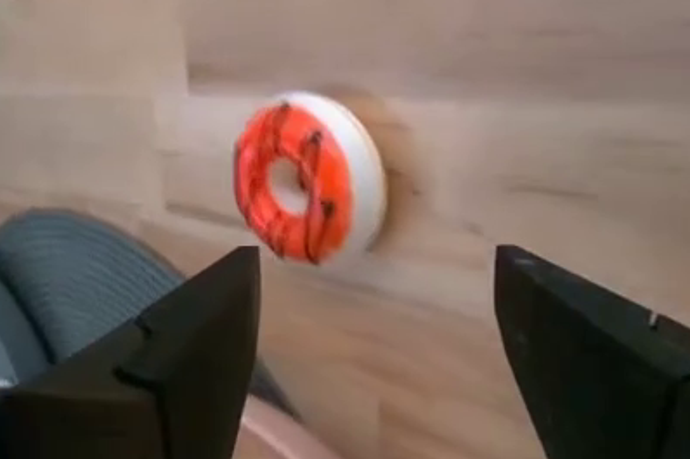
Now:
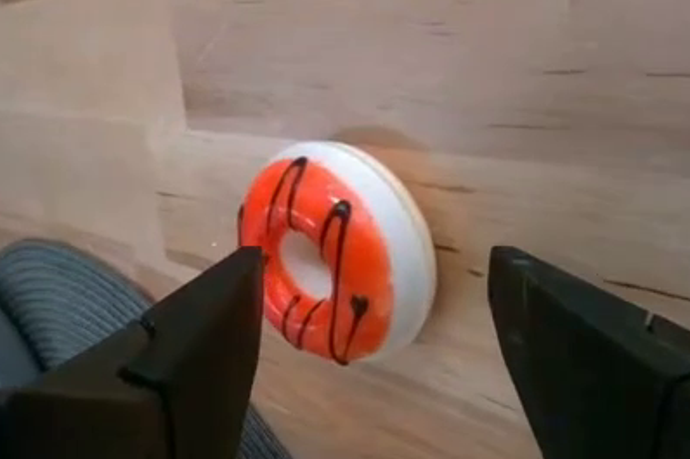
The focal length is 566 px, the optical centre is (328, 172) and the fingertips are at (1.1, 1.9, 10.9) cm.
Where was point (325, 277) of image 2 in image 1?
[302, 197]
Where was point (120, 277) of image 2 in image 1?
[123, 235]
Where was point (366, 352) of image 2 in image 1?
[334, 249]
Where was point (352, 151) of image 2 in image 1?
[326, 99]
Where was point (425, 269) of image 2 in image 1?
[379, 185]
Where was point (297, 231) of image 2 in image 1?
[281, 156]
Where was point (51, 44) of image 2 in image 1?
[66, 33]
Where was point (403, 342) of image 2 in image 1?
[365, 244]
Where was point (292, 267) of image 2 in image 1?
[276, 189]
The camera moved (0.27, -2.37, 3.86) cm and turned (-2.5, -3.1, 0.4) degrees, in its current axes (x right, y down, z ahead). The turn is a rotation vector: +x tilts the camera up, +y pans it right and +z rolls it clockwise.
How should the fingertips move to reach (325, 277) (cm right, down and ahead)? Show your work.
In image 1: (302, 197)
Lens distortion: small
Corrected for the turn = (302, 197) rotated by (2.5, 3.1, -0.4) degrees = (333, 172)
Shift in y = 172 - 277 = -105 px
Pixels from centre = 172 - 172 = 0 px
Depth = (focal length * move down - pixels from centre * move ahead) / shift = (566 * (-2.37) - 0 * 3.86) / (-105) = (-1341.42 - 0) / (-105) = -1341.42 / (-105) = 12.8 cm
Right of the camera = (x - centre x) * depth / focal length = (325 - 328) * 12.8 / 566 = -0.1 cm
Down from the camera = (y - centre y) * depth / focal length = (277 - 172) * 12.8 / 566 = 2.4 cm
Offset = (right, down, depth) - fingertips = (-0.1, 2.4, 12.8) - (1.1, 1.9, 10.9) = (-1.2, 0.5, 1.9) cm
Between the fingers? no
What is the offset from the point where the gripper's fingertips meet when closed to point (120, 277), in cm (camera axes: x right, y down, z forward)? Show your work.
In image 1: (123, 235)
Lens distortion: small
Corrected for the turn = (123, 235) rotated by (2.5, 3.1, -0.4) degrees = (158, 210)
Shift in y = 210 - 277 = -67 px
Pixels from centre = 210 - 172 = 38 px
Depth = (focal length * move down - pixels from centre * move ahead) / shift = (566 * (-2.37) - 38 * 3.86) / (-67) = (-1341.42 - 146.68) / (-67) = -1488.1 / (-67) = 22.2 cm
Right of the camera = (x - centre x) * depth / focal length = (120 - 328) * 22.2 / 566 = -8.2 cm
Down from the camera = (y - centre y) * depth / focal length = (277 - 172) * 22.2 / 566 = 4.1 cm
Offset = (right, down, depth) - fingertips = (-8.2, 4.1, 22.2) - (1.1, 1.9, 10.9) = (-9.3, 2.2, 11.3) cm
Between the fingers? no
